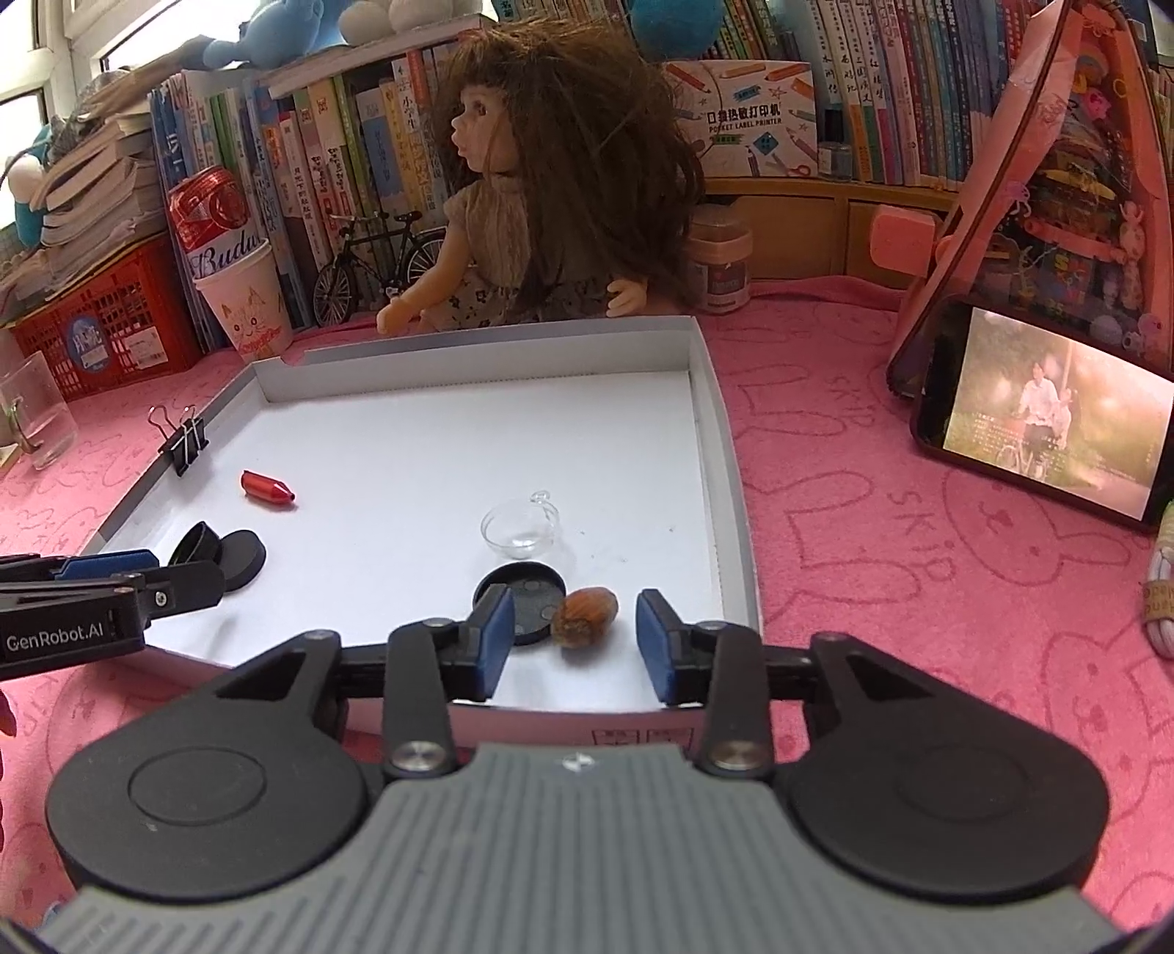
**How much is the width of the brown nut at pixel <585, 616>? Use a full sentence.**
The real width of the brown nut at pixel <585, 616> is roughly 1.8 centimetres.

**what is distance of the brown nut at pixel <585, 616> to the camera
Use a full sentence.**
The brown nut at pixel <585, 616> appears at a camera distance of 17.2 centimetres.

**If I'm looking through this camera, how far away is the phone at pixel <1042, 418>? Tell me briefly.**
The depth at the phone at pixel <1042, 418> is 19.2 centimetres.

